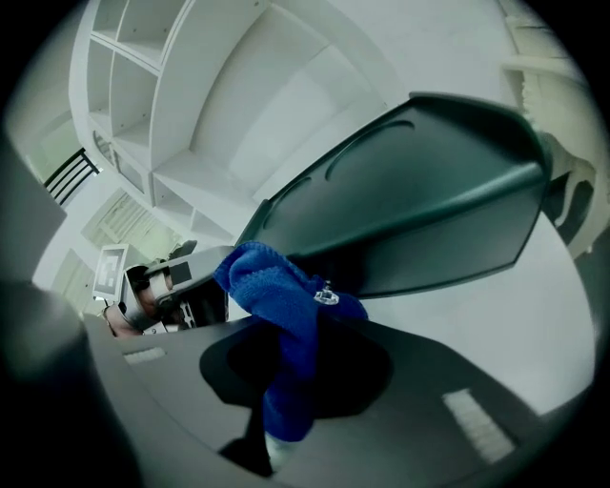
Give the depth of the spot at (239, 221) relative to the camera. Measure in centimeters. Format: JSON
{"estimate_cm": 63.6}

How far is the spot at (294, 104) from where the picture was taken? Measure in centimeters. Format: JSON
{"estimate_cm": 37.3}

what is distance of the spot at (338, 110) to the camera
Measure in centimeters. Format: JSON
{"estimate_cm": 36.1}

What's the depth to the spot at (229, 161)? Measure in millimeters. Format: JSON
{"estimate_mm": 598}

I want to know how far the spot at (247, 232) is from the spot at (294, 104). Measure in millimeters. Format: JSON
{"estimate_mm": 474}

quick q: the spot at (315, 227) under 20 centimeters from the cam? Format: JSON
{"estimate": true}

